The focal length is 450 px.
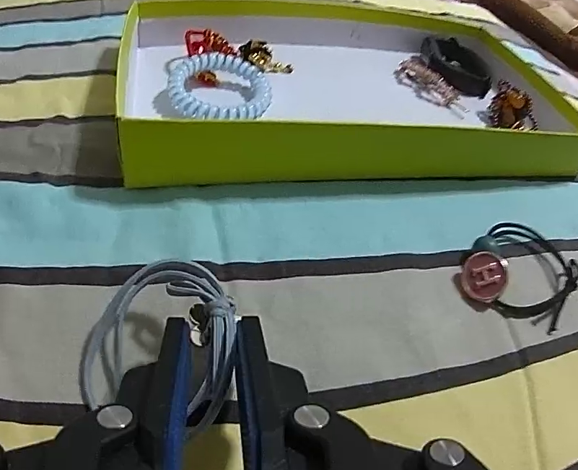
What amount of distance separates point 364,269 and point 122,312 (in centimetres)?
9.0

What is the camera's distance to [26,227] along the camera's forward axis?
0.152 meters

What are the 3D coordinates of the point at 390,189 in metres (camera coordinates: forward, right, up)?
(0.204, 0.048, 0.021)

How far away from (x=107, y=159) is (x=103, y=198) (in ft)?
0.085

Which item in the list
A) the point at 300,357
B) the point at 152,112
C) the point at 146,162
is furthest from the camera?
the point at 152,112

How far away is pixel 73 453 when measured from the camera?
60 millimetres

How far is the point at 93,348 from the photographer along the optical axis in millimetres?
128

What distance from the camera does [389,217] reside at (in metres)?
0.191

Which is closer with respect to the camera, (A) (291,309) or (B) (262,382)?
(B) (262,382)

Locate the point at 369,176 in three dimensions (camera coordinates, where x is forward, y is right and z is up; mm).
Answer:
(202, 38, 26)

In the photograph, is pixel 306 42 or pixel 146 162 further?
pixel 306 42

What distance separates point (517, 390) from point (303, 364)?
0.084m

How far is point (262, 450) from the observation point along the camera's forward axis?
0.070 metres

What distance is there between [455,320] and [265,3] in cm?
23.2

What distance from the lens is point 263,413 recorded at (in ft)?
0.257

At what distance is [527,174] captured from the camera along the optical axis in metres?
0.231

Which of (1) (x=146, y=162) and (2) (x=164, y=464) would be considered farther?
(1) (x=146, y=162)

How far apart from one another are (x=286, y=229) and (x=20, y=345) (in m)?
0.108

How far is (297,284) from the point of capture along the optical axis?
160 millimetres

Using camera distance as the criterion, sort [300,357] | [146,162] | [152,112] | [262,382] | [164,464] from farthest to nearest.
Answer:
[152,112], [146,162], [300,357], [262,382], [164,464]

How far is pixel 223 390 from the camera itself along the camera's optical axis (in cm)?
11.5

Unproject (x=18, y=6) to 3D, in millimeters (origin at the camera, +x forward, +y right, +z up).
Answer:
(308, -238, 210)

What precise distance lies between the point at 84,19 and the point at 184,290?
27.1 centimetres
